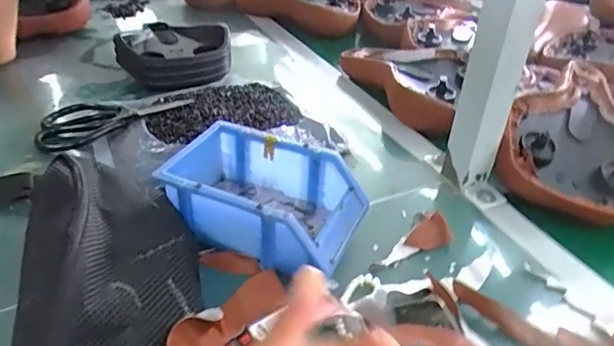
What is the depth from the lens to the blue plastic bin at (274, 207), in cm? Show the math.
Edges: (163, 163), (356, 228)
True size across the line of sight ~ 19.9 cm
Apparent size = sqrt((356 - 163)**2 + (228 - 163)**2) = 204 px
Focal length ~ 520 px
Depth = focal length * true size / apparent size = 520 * 19.9 / 204 = 50.7 cm
